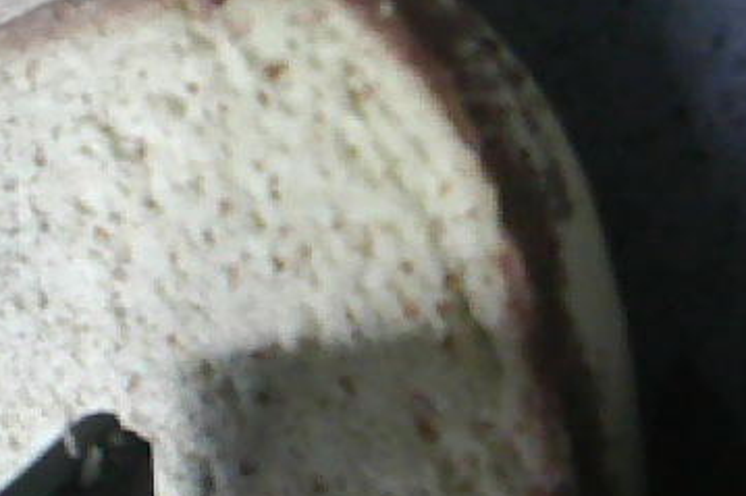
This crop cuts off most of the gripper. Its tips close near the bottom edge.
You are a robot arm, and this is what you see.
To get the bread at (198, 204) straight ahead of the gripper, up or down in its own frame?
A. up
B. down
A. up
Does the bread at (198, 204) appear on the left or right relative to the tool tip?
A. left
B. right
A. left
